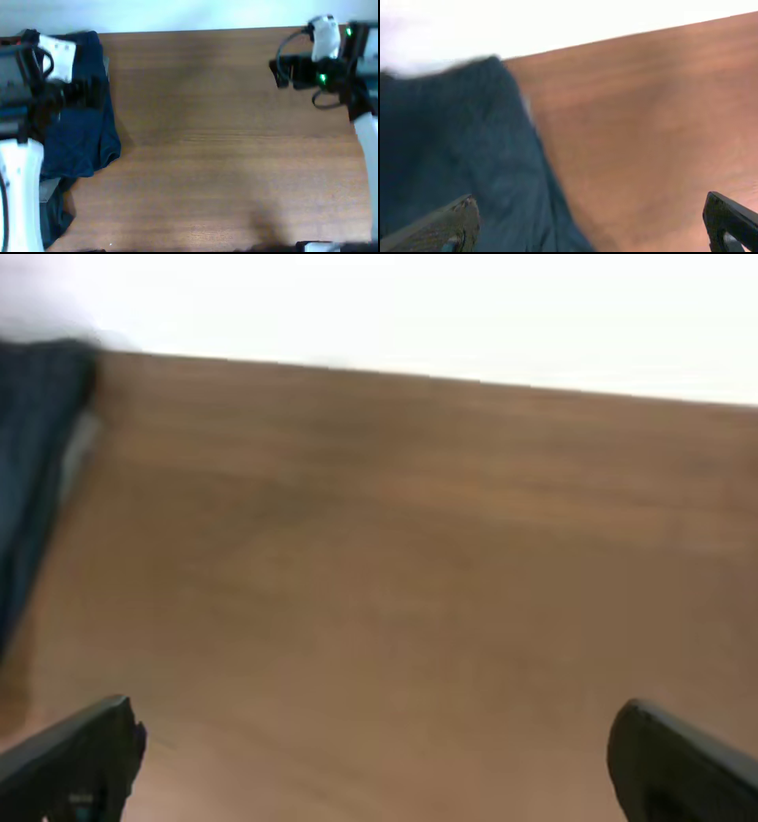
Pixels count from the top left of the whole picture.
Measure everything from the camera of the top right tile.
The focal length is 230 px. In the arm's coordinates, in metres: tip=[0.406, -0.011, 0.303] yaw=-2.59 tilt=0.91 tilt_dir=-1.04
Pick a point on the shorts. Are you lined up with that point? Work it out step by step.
Shorts: pixel (448, 151)
Where the gripper would land if lowered vertically: (586, 227)
Gap right in the image ≈ -0.212 m
Gap up in the image ≈ 0.101 m
Image right, in the arm's axes = (cos(yaw), sin(yaw)) = (cos(-2.59), sin(-2.59)) = (-0.852, -0.524)
Image up, in the arm's axes = (-sin(yaw), cos(yaw)) = (0.524, -0.852)
Move = gap right · image right + gap up · image up = -0.212 · (-0.852, -0.524) + 0.101 · (0.524, -0.852) = (0.234, 0.025) m
Goal = tip + move = (0.406, -0.011) + (0.234, 0.025) = (0.640, 0.014) m
Length of the move = √(0.234² + 0.025²) = 0.235 m
Lined up (within 0.02 m)? 0.235 ≥ 0.02, so no
